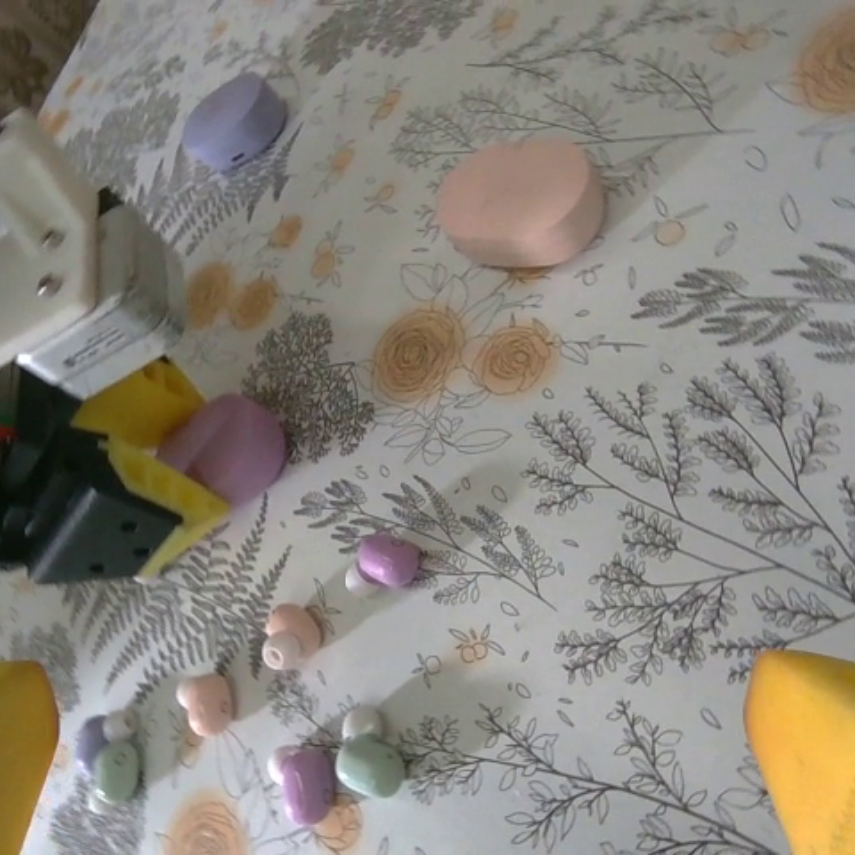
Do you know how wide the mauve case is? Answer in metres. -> That'd be about 0.042 metres.
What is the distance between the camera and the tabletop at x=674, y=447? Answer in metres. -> About 0.201 metres.
